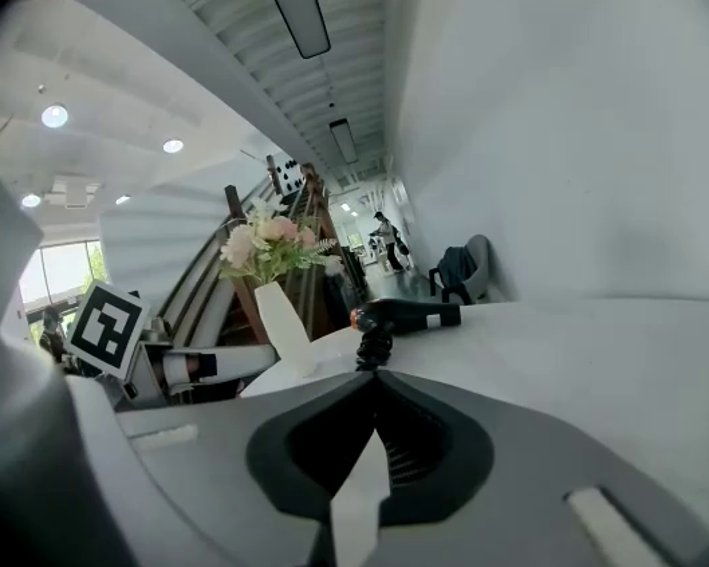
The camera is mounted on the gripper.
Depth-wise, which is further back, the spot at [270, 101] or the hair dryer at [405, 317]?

the spot at [270, 101]

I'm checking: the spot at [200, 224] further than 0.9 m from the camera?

yes

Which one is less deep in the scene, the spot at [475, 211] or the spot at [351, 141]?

the spot at [475, 211]

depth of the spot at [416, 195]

2.13 m

